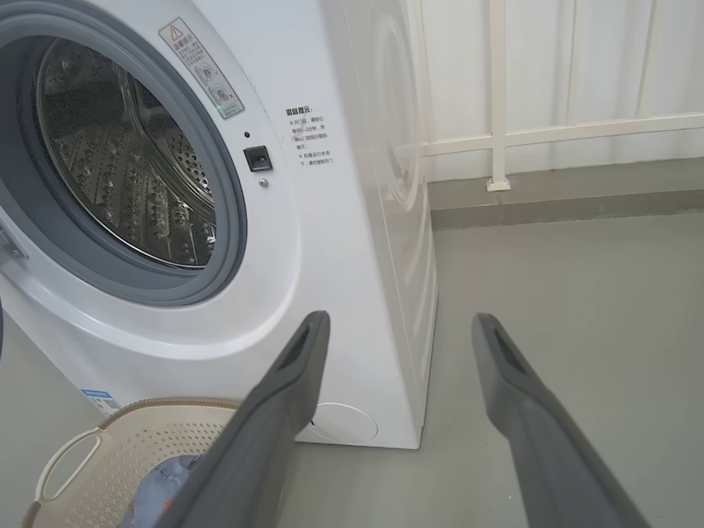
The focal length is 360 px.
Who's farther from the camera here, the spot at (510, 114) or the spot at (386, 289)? The spot at (510, 114).
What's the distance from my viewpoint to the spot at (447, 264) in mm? Approximately 947 mm.
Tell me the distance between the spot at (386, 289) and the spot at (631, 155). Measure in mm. Approximately 1122 mm.
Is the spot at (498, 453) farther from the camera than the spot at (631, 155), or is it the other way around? The spot at (631, 155).
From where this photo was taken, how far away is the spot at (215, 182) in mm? Approximately 361 mm.
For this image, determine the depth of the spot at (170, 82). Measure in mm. Approximately 321 mm.
